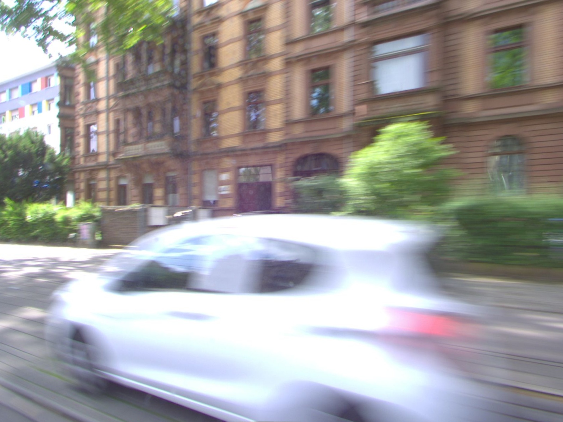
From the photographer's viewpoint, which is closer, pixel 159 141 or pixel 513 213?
pixel 513 213

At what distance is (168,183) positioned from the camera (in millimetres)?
20432

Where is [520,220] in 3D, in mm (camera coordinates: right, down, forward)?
(5107, 204, 7689)

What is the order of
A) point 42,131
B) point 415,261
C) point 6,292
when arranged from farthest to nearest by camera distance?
point 42,131
point 6,292
point 415,261

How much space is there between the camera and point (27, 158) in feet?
62.2

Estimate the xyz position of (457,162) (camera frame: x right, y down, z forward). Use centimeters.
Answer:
(660, -176, 1339)

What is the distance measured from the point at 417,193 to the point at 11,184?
797 inches

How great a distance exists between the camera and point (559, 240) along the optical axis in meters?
7.37

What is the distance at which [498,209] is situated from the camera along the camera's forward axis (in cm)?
779

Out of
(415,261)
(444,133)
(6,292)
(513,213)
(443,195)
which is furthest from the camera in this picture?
(444,133)

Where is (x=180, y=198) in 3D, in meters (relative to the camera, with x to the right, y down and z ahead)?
(-5.81, -0.68, 19.45)

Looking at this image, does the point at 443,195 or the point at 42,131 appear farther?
the point at 42,131

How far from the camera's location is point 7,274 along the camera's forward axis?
7808 millimetres

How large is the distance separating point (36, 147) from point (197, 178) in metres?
9.76

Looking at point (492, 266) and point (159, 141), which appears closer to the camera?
point (492, 266)

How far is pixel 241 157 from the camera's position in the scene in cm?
1781

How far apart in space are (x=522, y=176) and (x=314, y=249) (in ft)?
47.2

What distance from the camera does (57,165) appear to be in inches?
768

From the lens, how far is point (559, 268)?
7333 millimetres

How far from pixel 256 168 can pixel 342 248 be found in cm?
1859

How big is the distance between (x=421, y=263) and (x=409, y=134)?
327 inches

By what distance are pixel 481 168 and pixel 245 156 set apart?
10347 mm

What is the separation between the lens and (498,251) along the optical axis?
779cm
